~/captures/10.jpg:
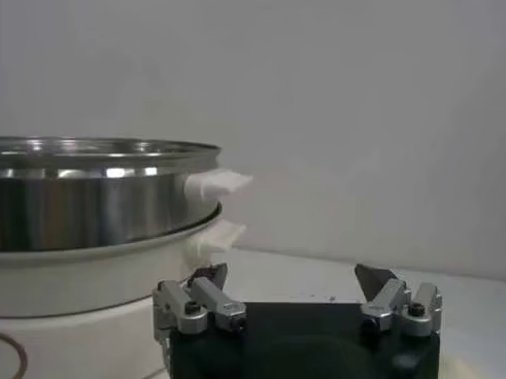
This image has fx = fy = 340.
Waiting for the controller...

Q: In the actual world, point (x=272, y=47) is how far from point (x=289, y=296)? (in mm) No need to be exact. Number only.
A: 431
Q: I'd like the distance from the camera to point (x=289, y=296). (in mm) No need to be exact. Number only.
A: 532
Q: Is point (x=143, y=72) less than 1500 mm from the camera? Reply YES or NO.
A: YES
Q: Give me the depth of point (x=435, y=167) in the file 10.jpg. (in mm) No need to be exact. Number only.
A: 551
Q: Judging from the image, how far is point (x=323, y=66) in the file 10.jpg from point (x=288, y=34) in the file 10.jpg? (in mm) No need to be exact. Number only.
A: 86
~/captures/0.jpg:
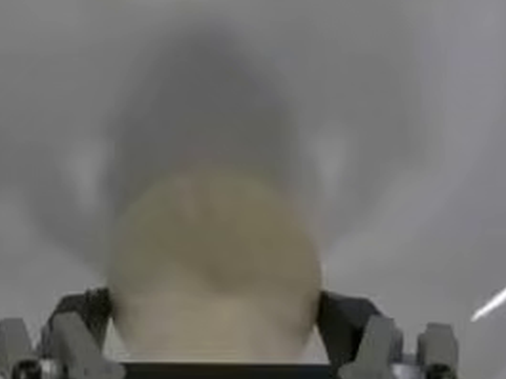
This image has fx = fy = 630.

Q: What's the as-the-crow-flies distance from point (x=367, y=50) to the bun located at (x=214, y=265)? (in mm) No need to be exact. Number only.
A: 109
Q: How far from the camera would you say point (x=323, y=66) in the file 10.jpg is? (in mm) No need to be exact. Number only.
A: 579
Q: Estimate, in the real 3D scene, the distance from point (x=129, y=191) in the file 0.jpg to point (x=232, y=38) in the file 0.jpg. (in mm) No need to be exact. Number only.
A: 74
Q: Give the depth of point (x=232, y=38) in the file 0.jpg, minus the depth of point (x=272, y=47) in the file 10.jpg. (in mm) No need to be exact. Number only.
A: -352
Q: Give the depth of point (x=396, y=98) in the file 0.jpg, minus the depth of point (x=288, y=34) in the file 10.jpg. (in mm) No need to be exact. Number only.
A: -325
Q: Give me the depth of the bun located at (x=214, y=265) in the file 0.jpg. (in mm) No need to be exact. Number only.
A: 228
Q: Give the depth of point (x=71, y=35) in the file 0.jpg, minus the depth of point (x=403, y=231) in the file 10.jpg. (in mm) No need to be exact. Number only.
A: -360
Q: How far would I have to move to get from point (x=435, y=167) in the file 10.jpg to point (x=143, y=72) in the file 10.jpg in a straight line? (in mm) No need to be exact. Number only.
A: 582
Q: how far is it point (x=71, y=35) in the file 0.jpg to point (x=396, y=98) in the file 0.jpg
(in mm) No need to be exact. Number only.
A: 135
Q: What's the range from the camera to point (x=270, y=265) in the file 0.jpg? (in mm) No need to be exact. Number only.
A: 228
